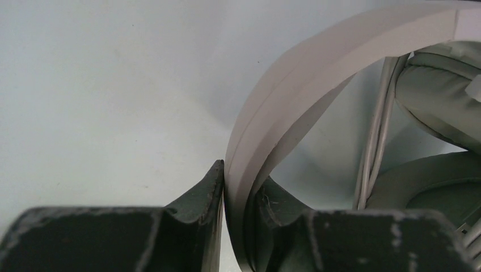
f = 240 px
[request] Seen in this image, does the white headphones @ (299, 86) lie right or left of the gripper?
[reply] right
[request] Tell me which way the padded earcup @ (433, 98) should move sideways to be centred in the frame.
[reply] left
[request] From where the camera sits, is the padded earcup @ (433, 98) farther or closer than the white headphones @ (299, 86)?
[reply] farther
